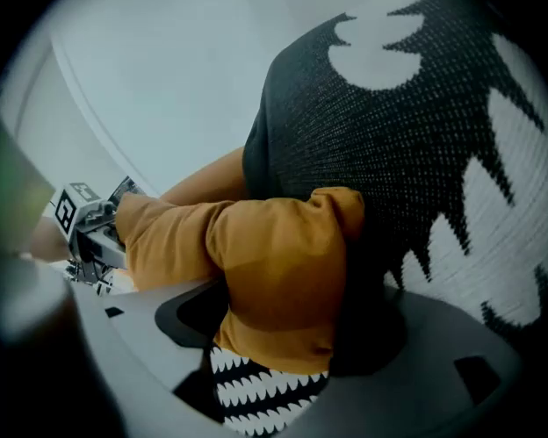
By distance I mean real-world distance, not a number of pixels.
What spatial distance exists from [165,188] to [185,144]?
407 millimetres

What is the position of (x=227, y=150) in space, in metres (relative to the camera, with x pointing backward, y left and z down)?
(-0.862, 0.333, -0.491)

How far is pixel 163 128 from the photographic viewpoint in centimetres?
60.1

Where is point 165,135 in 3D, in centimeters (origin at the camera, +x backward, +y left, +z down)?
(-63.5, 71.3, -53.9)

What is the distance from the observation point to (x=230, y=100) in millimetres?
629

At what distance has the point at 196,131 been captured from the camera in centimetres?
69.7

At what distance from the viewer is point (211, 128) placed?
0.719 metres

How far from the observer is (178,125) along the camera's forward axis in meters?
0.630

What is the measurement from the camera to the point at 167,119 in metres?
0.574

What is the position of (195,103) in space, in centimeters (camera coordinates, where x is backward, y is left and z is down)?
(-57.4, 48.0, -69.7)

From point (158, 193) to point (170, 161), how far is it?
12.58 inches

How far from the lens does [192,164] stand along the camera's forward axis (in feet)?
2.771

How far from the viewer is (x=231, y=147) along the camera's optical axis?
2.809 feet

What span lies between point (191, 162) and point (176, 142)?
7.15 inches

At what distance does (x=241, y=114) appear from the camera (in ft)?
2.333
